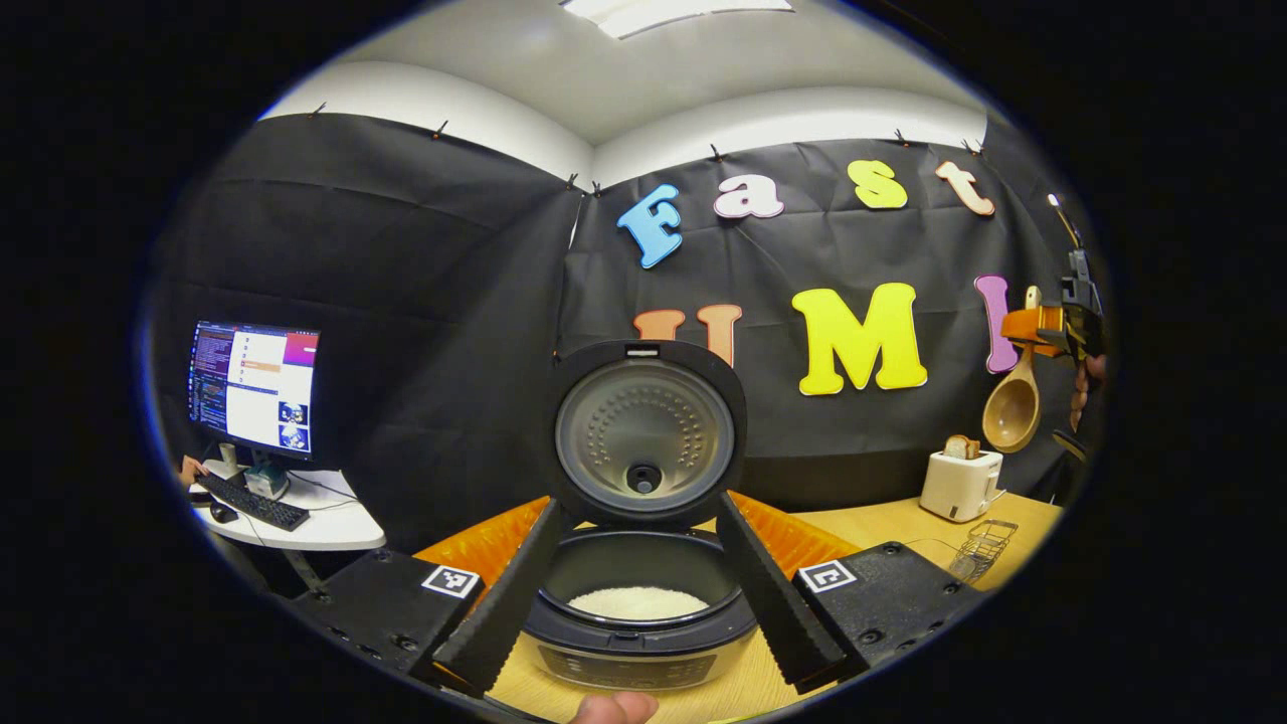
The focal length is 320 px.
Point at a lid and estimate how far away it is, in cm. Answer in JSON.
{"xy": [650, 403], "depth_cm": 32.2}
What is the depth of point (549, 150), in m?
1.465
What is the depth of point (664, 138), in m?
1.449
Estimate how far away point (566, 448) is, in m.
0.341
